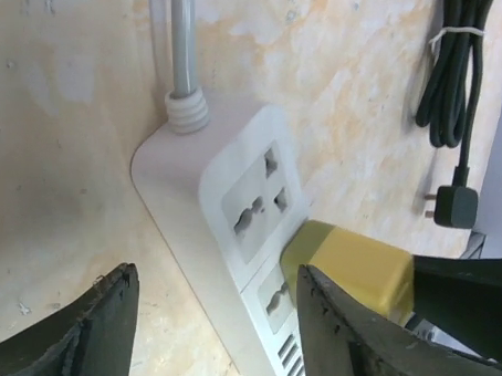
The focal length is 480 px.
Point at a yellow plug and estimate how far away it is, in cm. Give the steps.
Location: (369, 267)
Edge pixels: (282, 255), (412, 285)
Span in the image = √((412 - 282)² + (285 - 255)²) = 133 px
Actual span ≈ 5.0 cm
Depth = focal length · actual span / span in the image = 480 · 5.0 / 133 = 18.0 cm
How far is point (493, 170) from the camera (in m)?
0.64
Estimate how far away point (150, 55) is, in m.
0.16
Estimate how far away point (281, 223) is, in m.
0.19
